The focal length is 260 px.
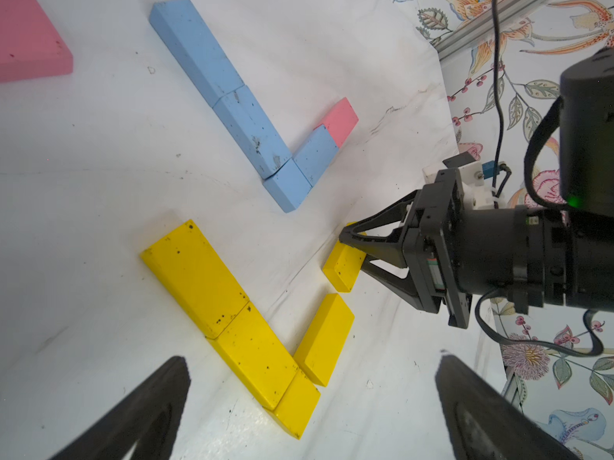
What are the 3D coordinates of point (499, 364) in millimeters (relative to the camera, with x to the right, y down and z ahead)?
(389, 254, 522)

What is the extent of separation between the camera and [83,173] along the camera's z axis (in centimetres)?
13.6

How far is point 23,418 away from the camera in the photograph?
0.111m

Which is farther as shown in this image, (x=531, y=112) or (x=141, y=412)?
(x=531, y=112)

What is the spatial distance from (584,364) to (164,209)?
76.5 centimetres

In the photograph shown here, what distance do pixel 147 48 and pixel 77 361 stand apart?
0.171 metres

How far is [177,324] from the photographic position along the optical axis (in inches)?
6.06

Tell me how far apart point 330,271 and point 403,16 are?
52.4 centimetres

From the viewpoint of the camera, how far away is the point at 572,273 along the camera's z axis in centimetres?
12.4

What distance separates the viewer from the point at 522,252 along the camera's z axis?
0.137 meters

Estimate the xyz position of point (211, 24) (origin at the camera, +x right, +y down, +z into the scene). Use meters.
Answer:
(-0.074, -0.149, 0.201)

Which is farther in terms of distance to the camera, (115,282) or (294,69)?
(294,69)

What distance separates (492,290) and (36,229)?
0.771 feet

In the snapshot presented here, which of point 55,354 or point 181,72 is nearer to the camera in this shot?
point 55,354

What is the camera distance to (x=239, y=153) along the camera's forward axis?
0.651 ft

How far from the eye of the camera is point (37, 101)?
0.423 ft

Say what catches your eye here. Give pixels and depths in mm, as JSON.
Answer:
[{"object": "pink block", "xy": [338, 118], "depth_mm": 267}, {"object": "shorter block", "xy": [324, 340], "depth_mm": 206}]

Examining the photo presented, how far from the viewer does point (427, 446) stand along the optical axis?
0.303m
